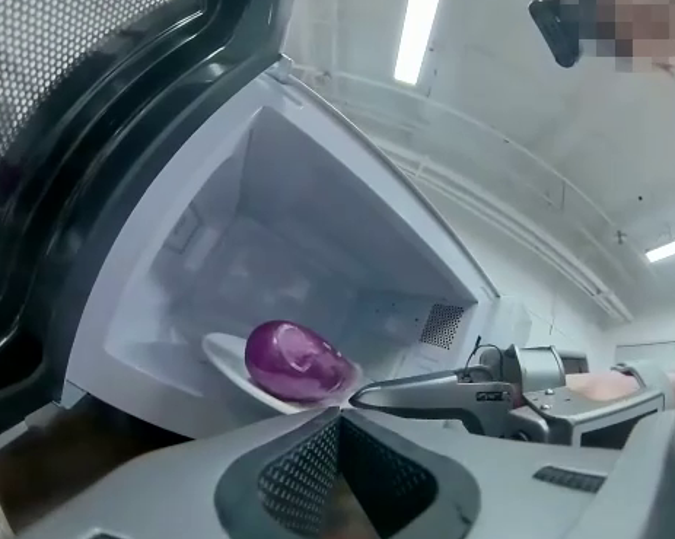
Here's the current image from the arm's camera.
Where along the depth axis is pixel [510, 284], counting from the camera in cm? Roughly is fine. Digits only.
223
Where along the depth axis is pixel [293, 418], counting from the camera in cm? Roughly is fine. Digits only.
8
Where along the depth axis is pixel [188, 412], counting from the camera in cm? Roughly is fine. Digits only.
10
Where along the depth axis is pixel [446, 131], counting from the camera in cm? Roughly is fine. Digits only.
208
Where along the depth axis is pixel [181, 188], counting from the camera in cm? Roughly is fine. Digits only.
11
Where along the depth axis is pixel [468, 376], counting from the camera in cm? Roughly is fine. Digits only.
13
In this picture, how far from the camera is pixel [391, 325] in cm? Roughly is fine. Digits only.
32
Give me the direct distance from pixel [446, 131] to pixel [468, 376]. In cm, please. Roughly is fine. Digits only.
274
